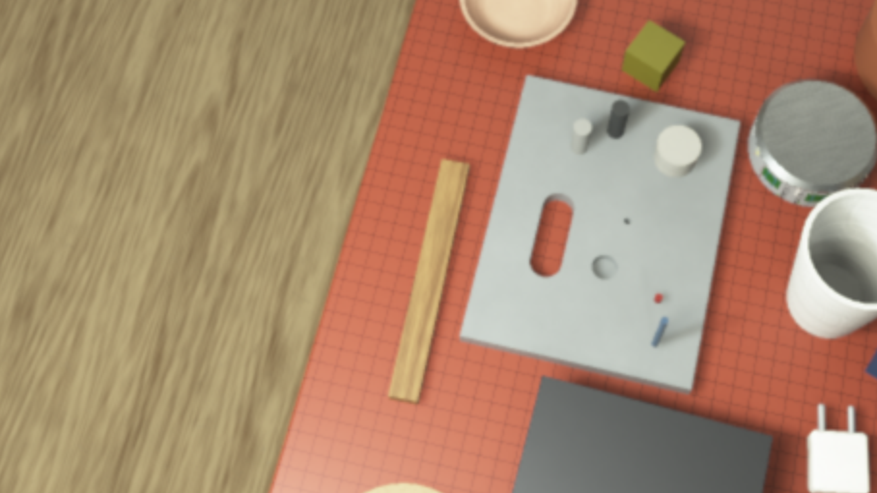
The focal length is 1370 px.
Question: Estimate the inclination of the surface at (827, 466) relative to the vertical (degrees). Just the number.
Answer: 90

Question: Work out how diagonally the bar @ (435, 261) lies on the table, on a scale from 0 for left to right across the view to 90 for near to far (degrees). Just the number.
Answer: 78

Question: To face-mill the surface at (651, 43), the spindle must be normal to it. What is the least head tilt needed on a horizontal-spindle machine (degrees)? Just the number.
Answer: 90

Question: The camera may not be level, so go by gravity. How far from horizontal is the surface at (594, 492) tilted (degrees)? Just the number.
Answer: 0

